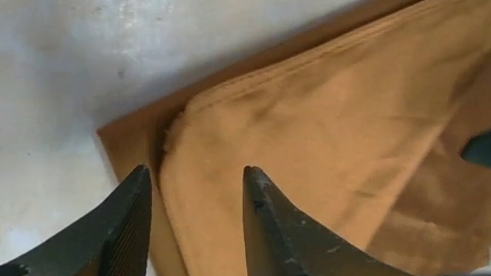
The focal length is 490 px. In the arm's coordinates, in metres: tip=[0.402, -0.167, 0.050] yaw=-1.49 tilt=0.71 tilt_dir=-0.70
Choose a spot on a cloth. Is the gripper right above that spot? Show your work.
Cloth: pixel (350, 109)
Going straight down, the gripper lands at: (155, 144)
Gap right in the image: about 0.097 m
Gap up in the image: about -0.007 m, ignoring height (the point only appears above the landing spot because of the viewpoint)
Image right, in the arm's axes = (cos(yaw), sin(yaw)) = (cos(-1.49), sin(-1.49)) = (0.081, -0.997)
Image up, in the arm's axes = (-sin(yaw), cos(yaw)) = (0.997, 0.081)
Move = gap right * image right + gap up * image up = 0.097 * (0.081, -0.997) + (-0.007) * (0.997, 0.081) = (0.001, -0.097) m
Target = tip + move = (0.402, -0.167) + (0.001, -0.097) = (0.403, -0.264) m
Distance to move = sqrt(0.001^2 + (-0.097)^2) = 0.097 m
Lined up (within 0.02 m)? 0.097 >= 0.02, so no
